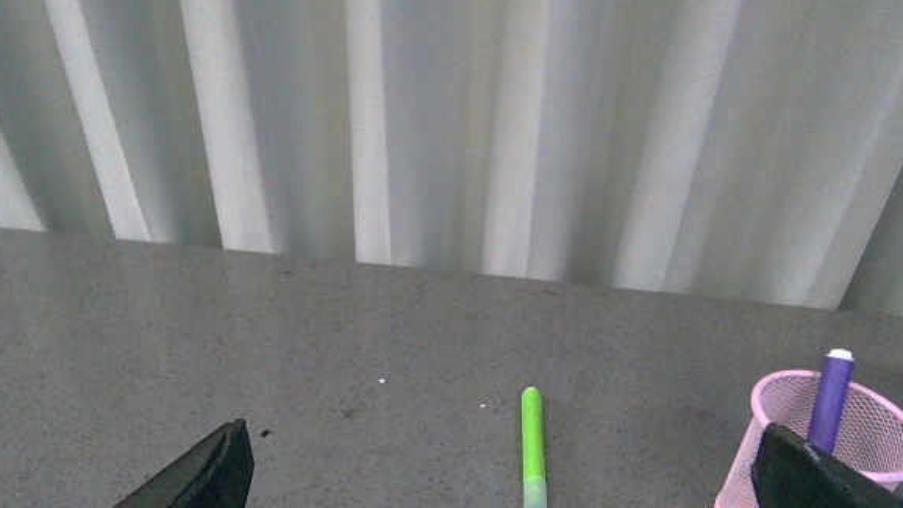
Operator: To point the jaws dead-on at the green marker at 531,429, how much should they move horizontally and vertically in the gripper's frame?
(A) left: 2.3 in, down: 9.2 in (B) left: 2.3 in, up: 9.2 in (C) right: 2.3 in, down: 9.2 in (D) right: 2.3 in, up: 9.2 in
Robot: C
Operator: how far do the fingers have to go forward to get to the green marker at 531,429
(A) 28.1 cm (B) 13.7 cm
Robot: A
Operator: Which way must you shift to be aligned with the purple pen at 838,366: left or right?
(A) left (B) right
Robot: B
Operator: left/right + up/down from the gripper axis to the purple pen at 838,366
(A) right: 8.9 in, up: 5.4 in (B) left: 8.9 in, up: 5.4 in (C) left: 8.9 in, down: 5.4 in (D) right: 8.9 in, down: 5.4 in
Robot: D
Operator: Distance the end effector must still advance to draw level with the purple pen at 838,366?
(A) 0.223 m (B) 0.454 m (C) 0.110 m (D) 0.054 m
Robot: A
